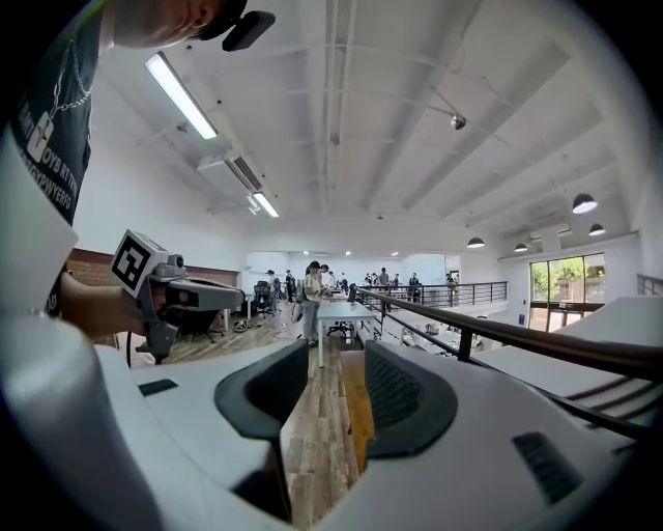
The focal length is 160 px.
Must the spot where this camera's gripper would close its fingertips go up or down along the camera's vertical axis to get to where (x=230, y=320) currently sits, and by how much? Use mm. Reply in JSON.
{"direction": "down", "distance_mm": 1579}

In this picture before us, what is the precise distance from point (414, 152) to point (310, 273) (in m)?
3.337

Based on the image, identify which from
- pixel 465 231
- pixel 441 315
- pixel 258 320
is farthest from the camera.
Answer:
pixel 465 231

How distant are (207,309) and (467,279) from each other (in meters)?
7.646

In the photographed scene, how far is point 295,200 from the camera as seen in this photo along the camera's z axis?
4.379 meters

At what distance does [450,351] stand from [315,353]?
2257mm

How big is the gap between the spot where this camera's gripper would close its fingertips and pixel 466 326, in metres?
0.983

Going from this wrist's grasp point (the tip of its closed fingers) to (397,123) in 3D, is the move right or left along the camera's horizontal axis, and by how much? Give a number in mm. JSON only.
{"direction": "right", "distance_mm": 1088}

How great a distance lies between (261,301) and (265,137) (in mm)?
4336

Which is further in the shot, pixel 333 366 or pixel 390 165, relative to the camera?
pixel 390 165

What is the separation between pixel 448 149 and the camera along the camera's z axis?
7.807 ft

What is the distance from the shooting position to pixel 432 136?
84.67 inches

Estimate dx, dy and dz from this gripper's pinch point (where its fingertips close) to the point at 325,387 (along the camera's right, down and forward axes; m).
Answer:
(-0.081, 1.425, 1.475)

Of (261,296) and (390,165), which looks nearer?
(390,165)

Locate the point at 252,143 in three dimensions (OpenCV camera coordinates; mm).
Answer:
(-1413, -2101, 2145)

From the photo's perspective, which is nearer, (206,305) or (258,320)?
(206,305)

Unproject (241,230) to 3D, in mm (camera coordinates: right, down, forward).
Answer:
(-3138, -1139, 4861)

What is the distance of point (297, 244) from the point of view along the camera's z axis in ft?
16.696

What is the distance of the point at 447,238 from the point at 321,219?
4.606 metres

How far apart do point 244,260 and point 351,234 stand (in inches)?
152.95

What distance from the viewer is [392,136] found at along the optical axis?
7.504 feet

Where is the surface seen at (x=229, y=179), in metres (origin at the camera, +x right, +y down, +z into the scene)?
(-1.795, -1.453, 2.218)

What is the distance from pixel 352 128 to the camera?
2.136 metres

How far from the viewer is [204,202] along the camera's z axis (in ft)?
10.166

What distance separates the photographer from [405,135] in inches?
83.17

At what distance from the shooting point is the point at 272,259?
5.606 m

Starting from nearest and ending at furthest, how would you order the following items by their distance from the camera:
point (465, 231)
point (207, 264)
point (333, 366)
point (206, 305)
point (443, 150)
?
point (206, 305), point (333, 366), point (443, 150), point (207, 264), point (465, 231)
